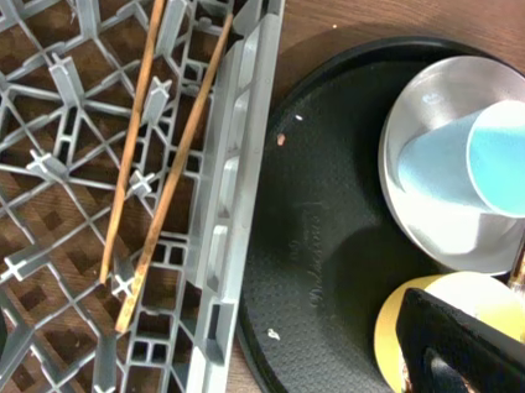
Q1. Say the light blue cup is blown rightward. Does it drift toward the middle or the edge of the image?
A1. the edge

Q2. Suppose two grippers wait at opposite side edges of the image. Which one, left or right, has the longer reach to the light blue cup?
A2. left

